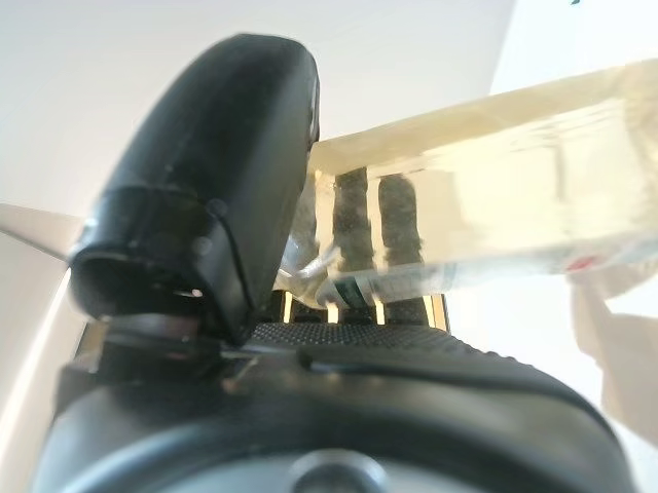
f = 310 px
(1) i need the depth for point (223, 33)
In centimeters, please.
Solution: Close to 23.7 cm.
